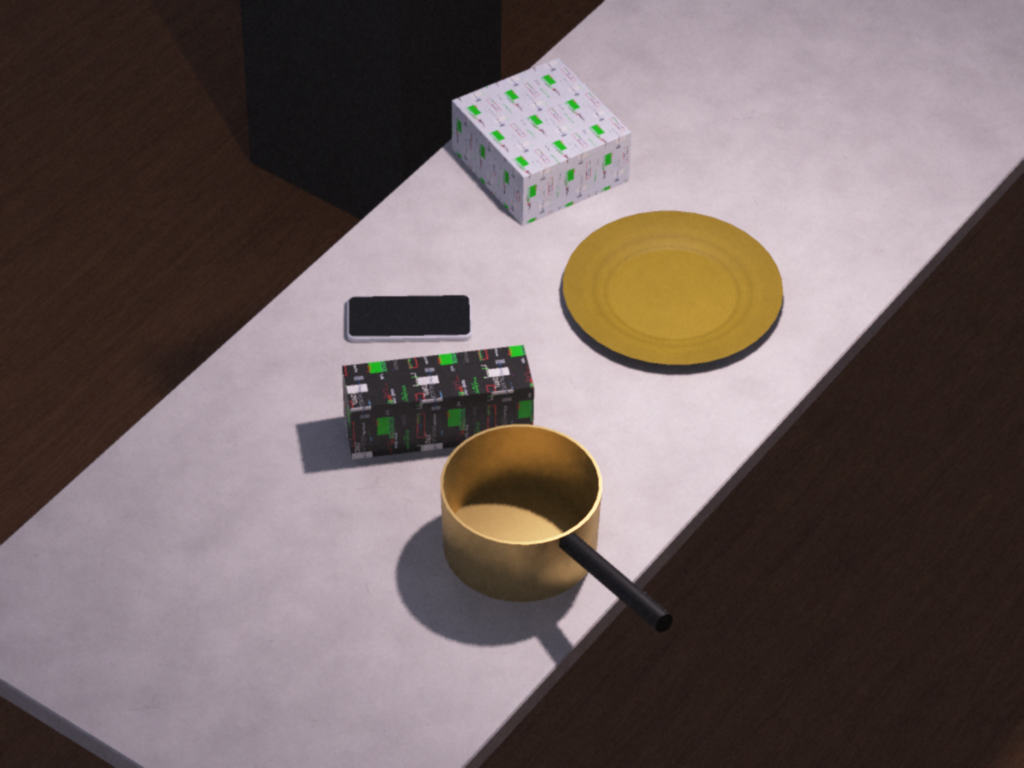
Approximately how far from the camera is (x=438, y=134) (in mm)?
5132

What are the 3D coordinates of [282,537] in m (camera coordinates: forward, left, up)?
(3.501, 0.245, -0.164)

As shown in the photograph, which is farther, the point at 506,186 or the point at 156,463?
the point at 506,186

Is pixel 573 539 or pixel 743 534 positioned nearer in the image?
pixel 573 539

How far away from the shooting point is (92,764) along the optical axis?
176.07 inches

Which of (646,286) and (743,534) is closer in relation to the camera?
(646,286)

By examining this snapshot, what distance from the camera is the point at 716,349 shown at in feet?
12.092

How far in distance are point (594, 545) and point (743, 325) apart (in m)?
0.390

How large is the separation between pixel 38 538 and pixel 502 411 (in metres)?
0.518

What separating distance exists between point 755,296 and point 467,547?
1.780ft

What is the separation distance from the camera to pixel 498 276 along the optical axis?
3.783 meters

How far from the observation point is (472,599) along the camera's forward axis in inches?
135.60

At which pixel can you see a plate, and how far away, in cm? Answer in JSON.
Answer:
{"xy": [672, 287], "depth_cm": 376.8}

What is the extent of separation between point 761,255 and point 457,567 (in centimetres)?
59.2

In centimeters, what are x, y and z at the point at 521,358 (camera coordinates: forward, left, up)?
(357.8, -1.0, 2.8)

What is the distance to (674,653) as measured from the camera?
4619mm

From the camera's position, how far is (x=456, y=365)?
11.711 feet

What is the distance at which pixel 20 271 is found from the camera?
5.140 m
